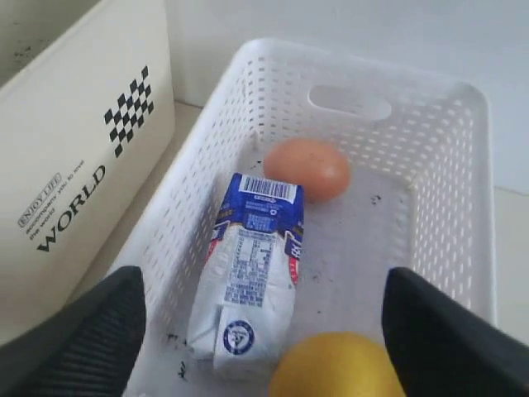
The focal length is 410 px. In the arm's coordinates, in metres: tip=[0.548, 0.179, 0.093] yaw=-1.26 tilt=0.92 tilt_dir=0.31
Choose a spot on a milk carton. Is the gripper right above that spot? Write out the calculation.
Milk carton: pixel (252, 268)
Where the gripper would land: (262, 348)
Offset right in the picture ≈ -0.005 m
Offset up in the picture ≈ 0.036 m
Picture right, in the arm's axes = (cos(yaw), sin(yaw)) = (cos(-1.26), sin(-1.26)) = (0.306, -0.952)
Picture up, in the arm's axes = (-sin(yaw), cos(yaw)) = (0.952, 0.306)
Move = offset right × picture right + offset up × picture up = -0.005 × (0.306, -0.952) + 0.036 × (0.952, 0.306) = (0.033, 0.016) m
Goal = tip + move = (0.548, 0.179) + (0.033, 0.016) = (0.581, 0.195) m
Length of the move = √(0.033² + 0.016²) = 0.037 m
Lined up (within 0.02 m)? 0.037 ≥ 0.02, so no
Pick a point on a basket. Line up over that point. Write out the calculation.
Basket: pixel (445, 149)
Where the gripper would land: (262, 348)
Offset right in the picture ≈ 0.114 m
Offset up in the picture ≈ 0.119 m
Picture right, in the arm's axes = (cos(yaw), sin(yaw)) = (cos(-1.26), sin(-1.26)) = (0.306, -0.952)
Picture up, in the arm's axes = (-sin(yaw), cos(yaw)) = (0.952, 0.306)
Move = offset right × picture right + offset up × picture up = 0.114 × (0.306, -0.952) + 0.119 × (0.952, 0.306) = (0.148, -0.072) m
Goal = tip + move = (0.548, 0.179) + (0.148, -0.072) = (0.696, 0.107) m
Length of the move = √(0.148² + (-0.072)²) = 0.165 m
Lined up before the move (within 0.02 m)? 0.165 ≥ 0.02, so no
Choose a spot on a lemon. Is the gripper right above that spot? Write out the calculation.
Lemon: pixel (339, 368)
Where the gripper would land: (262, 348)
Offset right in the picture ≈ 0.033 m
Offset up in the picture ≈ -0.008 m
Picture right, in the arm's axes = (cos(yaw), sin(yaw)) = (cos(-1.26), sin(-1.26)) = (0.306, -0.952)
Picture up, in the arm's axes = (-sin(yaw), cos(yaw)) = (0.952, 0.306)
Move = offset right × picture right + offset up × picture up = 0.033 × (0.306, -0.952) + (-0.008) × (0.952, 0.306) = (0.002, -0.034) m
Goal = tip + move = (0.548, 0.179) + (0.002, -0.034) = (0.550, 0.145) m
Length of the move = √(0.002² + (-0.034)²) = 0.034 m
Lined up (within 0.02 m)? 0.034 ≥ 0.02, so no
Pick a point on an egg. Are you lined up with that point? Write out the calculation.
Egg: pixel (307, 169)
Where the gripper would land: (262, 348)
Offset right in the picture ≈ 0.030 m
Offset up in the picture ≈ 0.115 m
Picture right, in the arm's axes = (cos(yaw), sin(yaw)) = (cos(-1.26), sin(-1.26)) = (0.306, -0.952)
Picture up, in the arm's axes = (-sin(yaw), cos(yaw)) = (0.952, 0.306)
Move = offset right × picture right + offset up × picture up = 0.030 × (0.306, -0.952) + 0.115 × (0.952, 0.306) = (0.119, 0.007) m
Goal = tip + move = (0.548, 0.179) + (0.119, 0.007) = (0.667, 0.186) m
Length of the move = √(0.119² + 0.007²) = 0.119 m
Lined up (within 0.02 m)? 0.119 ≥ 0.02, so no
